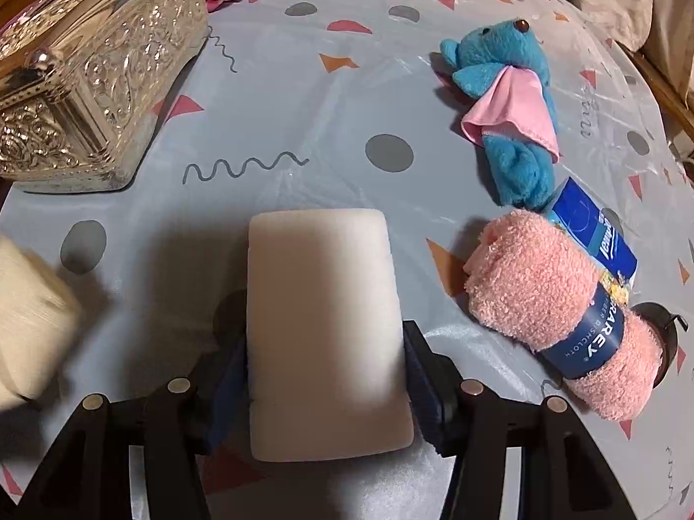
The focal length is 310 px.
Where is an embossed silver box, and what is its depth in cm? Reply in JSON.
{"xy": [112, 42], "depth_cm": 8.9}
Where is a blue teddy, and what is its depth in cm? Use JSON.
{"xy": [522, 169], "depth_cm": 12.8}
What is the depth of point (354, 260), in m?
0.11
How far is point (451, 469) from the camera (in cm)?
9.2
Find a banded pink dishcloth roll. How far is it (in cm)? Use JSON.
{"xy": [530, 287], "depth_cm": 9.6}
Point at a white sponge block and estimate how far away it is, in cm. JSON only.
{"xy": [327, 388], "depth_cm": 8.9}
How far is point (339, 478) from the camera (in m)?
0.09
